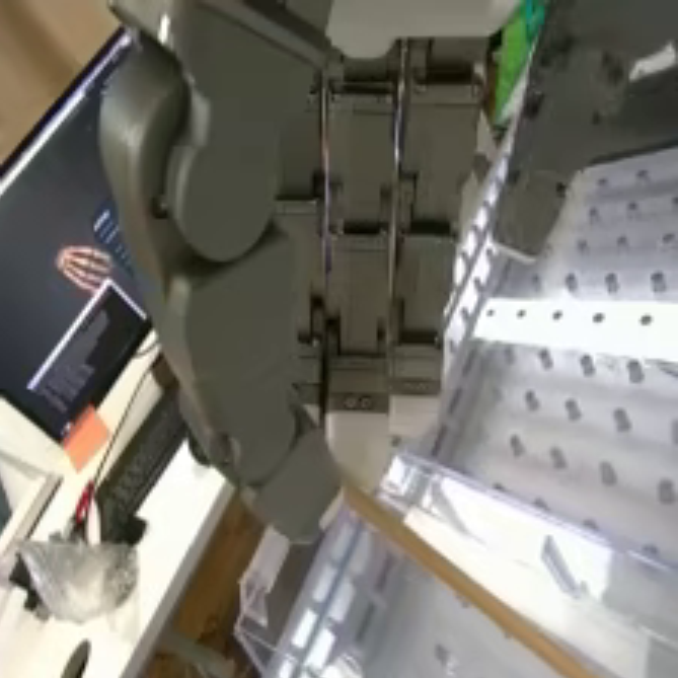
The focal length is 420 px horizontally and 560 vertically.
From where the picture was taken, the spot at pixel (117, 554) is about 0.581 m away.
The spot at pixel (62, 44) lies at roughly 1.932 m from the camera.
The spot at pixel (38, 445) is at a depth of 1.168 m.
